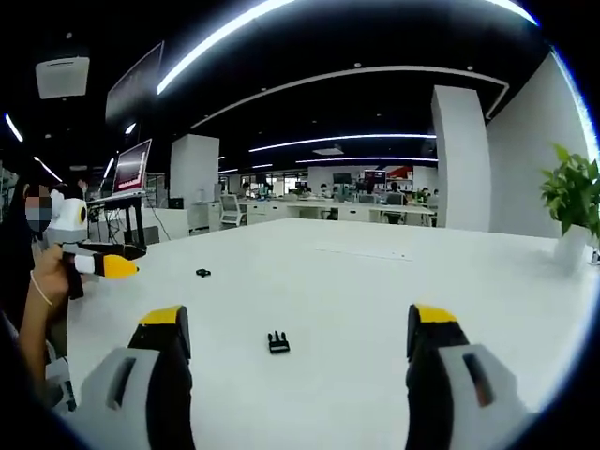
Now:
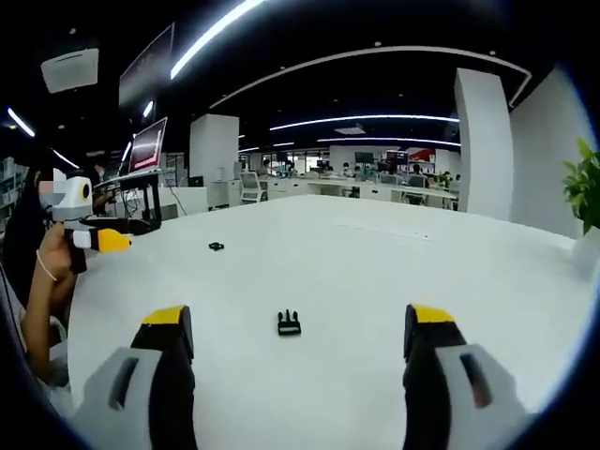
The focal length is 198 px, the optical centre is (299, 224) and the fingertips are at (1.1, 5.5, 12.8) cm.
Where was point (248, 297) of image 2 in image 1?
[239, 321]
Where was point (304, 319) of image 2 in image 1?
[292, 339]
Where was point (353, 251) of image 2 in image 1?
[334, 275]
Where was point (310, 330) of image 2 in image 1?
[299, 349]
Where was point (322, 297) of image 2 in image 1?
[307, 319]
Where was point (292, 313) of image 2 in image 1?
[281, 334]
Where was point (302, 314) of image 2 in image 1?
[289, 334]
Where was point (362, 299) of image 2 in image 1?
[343, 319]
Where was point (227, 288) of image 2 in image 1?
[218, 312]
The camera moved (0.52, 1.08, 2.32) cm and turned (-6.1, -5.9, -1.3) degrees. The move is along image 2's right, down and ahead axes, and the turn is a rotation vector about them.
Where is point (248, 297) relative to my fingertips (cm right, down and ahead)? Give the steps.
Match in image 1: (239, 321)
Lens distortion: too large to triangulate
Depth ≈ 21.0 cm
Right of the camera ≈ -5.8 cm
Down from the camera ≈ 8.4 cm
From the fingertips = (right, down, depth) - fingertips = (-5.8, 8.4, 21.0) - (1.1, 5.5, 12.8) = (-6.9, 2.9, 8.2) cm
Between the fingers? no
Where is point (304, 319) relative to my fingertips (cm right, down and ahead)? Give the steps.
Match in image 1: (292, 339)
Lens distortion: too large to triangulate
Depth ≈ 17.7 cm
Right of the camera ≈ 0.5 cm
Down from the camera ≈ 9.3 cm
From the fingertips = (right, down, depth) - fingertips = (0.5, 9.3, 17.7) - (1.1, 5.5, 12.8) = (-0.6, 3.8, 4.9) cm
Between the fingers? no
